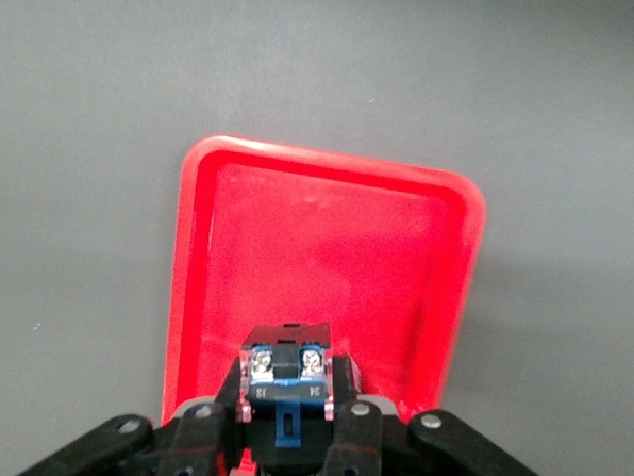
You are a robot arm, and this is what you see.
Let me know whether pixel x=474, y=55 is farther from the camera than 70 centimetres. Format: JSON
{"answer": false}
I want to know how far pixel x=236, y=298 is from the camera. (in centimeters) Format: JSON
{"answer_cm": 41.0}
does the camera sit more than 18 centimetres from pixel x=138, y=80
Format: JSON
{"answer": true}
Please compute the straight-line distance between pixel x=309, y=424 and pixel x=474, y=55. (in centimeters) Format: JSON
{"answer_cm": 33.7}
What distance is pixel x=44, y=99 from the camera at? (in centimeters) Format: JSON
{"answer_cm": 39.0}
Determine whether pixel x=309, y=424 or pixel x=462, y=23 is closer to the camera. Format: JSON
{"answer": "pixel x=309, y=424"}
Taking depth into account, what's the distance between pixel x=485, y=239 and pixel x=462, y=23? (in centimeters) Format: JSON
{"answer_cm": 18.8}
